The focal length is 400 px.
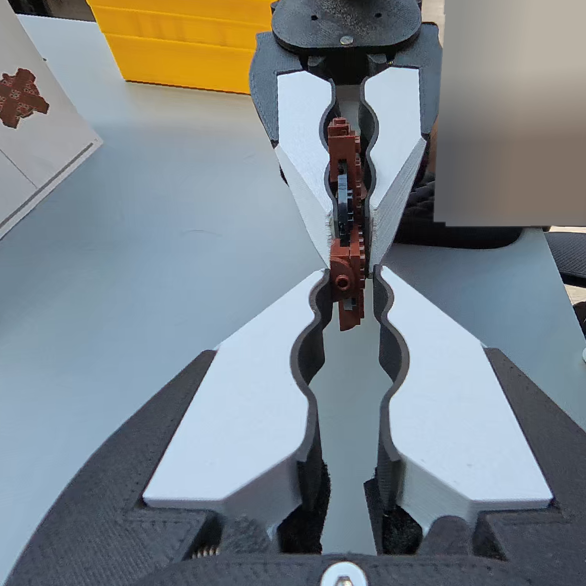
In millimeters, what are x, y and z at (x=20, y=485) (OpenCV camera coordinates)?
(-130, 95, 218)

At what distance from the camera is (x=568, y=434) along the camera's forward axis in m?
0.066

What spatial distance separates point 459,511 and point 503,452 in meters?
0.014

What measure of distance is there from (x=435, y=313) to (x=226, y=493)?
2.61 inches

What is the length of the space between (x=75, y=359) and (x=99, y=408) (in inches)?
1.60

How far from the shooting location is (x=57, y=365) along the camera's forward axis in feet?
0.868

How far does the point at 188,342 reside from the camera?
271 millimetres

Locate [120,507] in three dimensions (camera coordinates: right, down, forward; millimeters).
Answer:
(-26, 34, 67)

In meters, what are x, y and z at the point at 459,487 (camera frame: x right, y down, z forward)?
(0.027, 0.032, 0.060)

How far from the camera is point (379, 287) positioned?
0.392ft

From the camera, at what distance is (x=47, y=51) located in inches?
23.98

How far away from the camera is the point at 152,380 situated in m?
0.253

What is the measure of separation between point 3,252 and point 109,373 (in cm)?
14.9

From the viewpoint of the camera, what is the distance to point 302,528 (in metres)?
0.189

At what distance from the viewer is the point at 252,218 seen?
0.356 meters

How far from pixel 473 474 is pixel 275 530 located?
0.155 m

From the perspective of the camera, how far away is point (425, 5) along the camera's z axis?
3.430m
